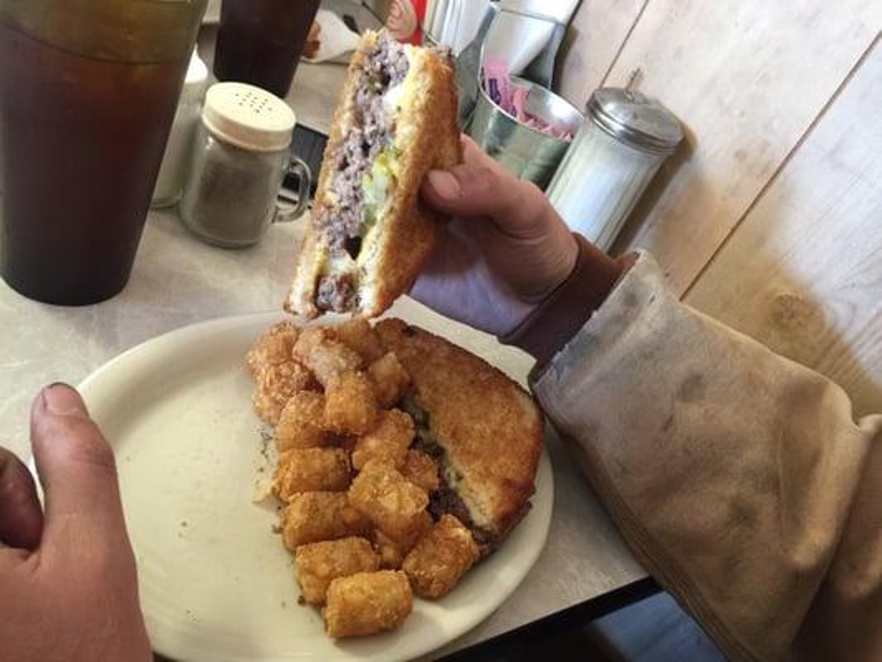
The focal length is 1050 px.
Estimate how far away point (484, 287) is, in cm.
59.1
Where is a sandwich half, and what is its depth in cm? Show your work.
Position in the image: (378, 181)
Opposite edges: (341, 310), (414, 48)
Apparent span = sqrt((414 - 341)^2 + (310 - 48)^2) = 272 px
True span: about 12.6 cm
Distance from the camera = focal length * true span / apparent span = 1050 * 12.6 / 272 = 48.6 cm
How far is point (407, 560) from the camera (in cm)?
45.4
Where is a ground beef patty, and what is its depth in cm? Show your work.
Position in the image: (358, 166)
Opposite edges: (325, 308), (388, 37)
Apparent span = sqrt((388 - 325)^2 + (308 - 37)^2) = 278 px
True span: about 13.1 cm
Distance from the camera = focal length * true span / apparent span = 1050 * 13.1 / 278 = 49.5 cm
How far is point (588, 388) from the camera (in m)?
0.515
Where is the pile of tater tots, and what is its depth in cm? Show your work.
Position in the image: (354, 479)
Opposite edges: (305, 326), (397, 624)
Apparent span = sqrt((397 - 305)^2 + (624 - 326)^2) = 312 px
True span: about 14.0 cm
Distance from the camera = focal length * true span / apparent span = 1050 * 14.0 / 312 = 47.1 cm
